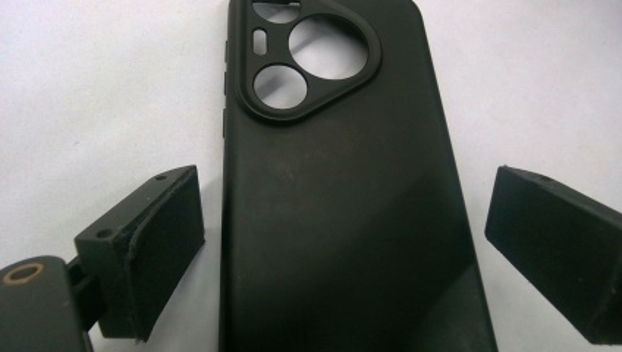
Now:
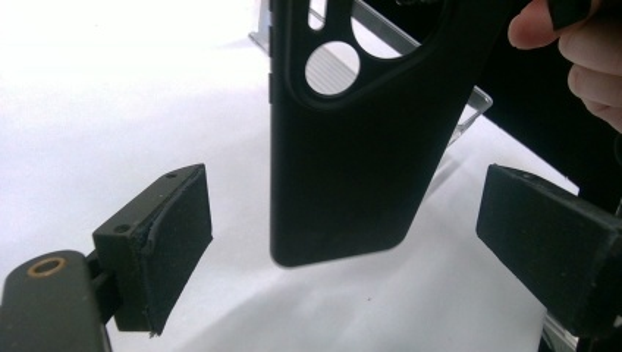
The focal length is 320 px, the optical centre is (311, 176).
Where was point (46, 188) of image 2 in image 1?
[109, 162]
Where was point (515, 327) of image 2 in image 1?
out of view
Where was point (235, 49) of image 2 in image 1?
out of view
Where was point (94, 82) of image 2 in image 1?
out of view
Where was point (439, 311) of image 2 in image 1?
out of view
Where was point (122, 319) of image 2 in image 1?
on the gripper
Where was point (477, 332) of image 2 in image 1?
out of view
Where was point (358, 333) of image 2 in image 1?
out of view
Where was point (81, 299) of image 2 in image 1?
on the gripper
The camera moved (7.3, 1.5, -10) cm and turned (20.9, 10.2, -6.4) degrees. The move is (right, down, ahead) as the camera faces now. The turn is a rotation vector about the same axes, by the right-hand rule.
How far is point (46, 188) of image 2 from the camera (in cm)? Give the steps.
Match in image 1: (109, 162)
Lens distortion: small
With the camera's turn undone = (109, 162) rotated by (-20.9, -10.2, 6.4) degrees = (3, 258)
Parallax in y = 258 - 188 = 70 px
Pixels from centre = 258 - 176 = 82 px
Depth = (focal length × move down - pixels from centre × move ahead) / parallax = (320 × 1.5 - 82 × (-10)) / 70 = (480 - (-820)) / 70 = 1300 / 70 = 18.6 cm
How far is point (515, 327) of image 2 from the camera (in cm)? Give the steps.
Match in image 1: out of view, so can't triangulate
Depth ≈ 24.1 cm
